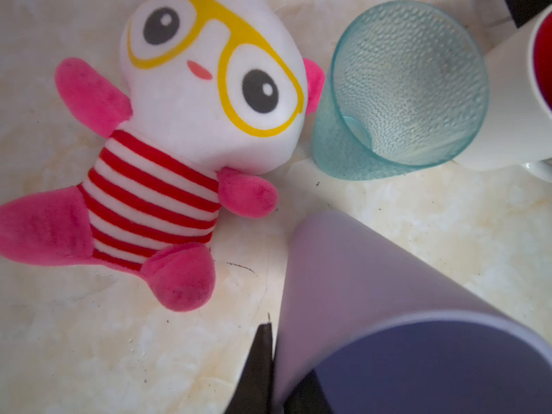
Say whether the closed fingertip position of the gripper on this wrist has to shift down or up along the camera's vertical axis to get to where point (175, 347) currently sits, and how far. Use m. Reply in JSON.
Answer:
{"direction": "down", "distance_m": 0.056}

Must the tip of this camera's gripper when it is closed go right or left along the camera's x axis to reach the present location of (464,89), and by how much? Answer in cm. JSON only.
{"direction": "right", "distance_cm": 9.7}

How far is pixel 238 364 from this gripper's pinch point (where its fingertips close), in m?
0.121

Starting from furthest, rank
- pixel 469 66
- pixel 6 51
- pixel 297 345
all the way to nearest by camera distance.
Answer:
pixel 6 51 > pixel 469 66 > pixel 297 345

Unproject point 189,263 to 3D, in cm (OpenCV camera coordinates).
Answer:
(-5.1, 3.1, 13.8)

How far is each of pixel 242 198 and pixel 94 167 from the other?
0.272 feet

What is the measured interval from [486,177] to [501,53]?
104mm

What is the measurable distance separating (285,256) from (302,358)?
0.134 meters

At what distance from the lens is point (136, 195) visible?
0.414 ft

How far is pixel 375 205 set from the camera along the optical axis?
205 millimetres

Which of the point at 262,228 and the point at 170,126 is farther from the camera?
the point at 262,228

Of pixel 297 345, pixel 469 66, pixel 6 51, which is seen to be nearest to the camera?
pixel 297 345

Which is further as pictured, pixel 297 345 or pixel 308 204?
pixel 308 204

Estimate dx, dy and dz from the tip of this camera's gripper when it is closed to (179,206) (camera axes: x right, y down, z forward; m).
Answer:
(-0.056, -0.050, 0.040)

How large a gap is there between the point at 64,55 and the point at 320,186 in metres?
0.241

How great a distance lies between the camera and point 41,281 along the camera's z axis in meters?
0.184

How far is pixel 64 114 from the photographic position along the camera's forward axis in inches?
7.57

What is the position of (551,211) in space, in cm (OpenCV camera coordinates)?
(25.6, 0.4, 21.5)

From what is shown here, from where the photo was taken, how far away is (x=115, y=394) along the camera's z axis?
0.182 meters

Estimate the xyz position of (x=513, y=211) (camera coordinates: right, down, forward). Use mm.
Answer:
(219, 4, 213)

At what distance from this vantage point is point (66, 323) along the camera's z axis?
18.3 centimetres

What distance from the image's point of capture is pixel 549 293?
21.0 centimetres

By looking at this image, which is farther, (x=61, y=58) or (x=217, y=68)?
(x=61, y=58)

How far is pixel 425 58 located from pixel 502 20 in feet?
0.615

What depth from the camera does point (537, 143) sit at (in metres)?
0.145

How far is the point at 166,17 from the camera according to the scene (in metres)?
0.118

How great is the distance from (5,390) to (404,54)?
35.4 cm
